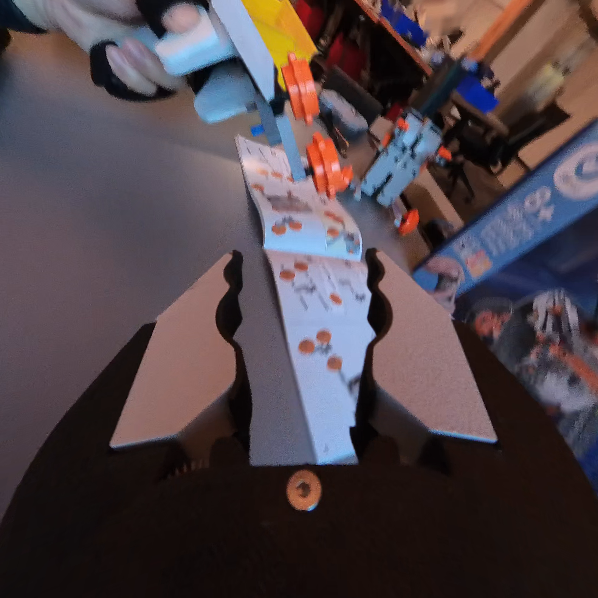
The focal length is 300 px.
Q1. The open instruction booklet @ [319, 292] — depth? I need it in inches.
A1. Roughly 11.3 in.

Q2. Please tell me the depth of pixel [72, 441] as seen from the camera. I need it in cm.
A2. Estimated at 6.5 cm.

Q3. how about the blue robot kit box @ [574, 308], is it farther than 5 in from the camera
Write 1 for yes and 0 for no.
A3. 1

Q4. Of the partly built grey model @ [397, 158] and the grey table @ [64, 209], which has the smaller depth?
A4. The grey table, I think.

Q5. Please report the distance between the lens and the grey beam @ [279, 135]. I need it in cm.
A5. Depth: 17.3 cm.

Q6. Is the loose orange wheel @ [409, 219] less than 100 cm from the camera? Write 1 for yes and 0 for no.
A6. 1

